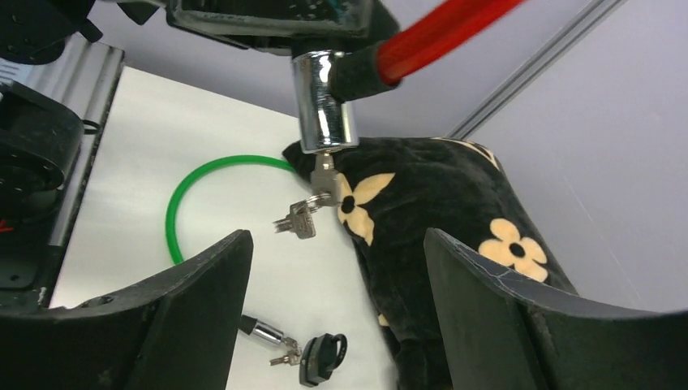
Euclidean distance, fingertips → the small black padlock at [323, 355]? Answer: 32.4 cm
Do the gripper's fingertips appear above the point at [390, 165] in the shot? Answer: no
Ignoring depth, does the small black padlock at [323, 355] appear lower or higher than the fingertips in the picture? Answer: lower
